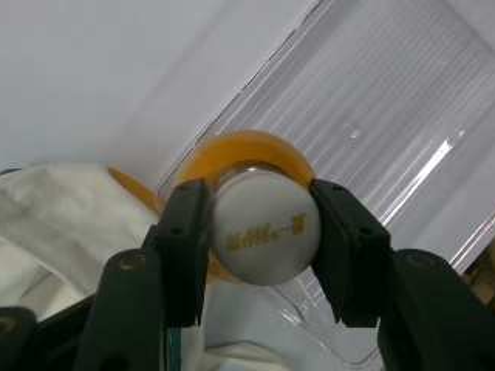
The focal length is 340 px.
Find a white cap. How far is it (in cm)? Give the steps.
Location: (268, 224)
Endpoints: (214, 228), (319, 228)
Size in pixels = 319 - 214 = 105 px
Actual size: about 2.8 cm
Distance = focal length * actual size / size in pixels = 340 * 2.8 / 105 = 9.1 cm
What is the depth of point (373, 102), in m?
0.257
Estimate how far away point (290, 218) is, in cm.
8.7
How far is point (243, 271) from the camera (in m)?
0.087
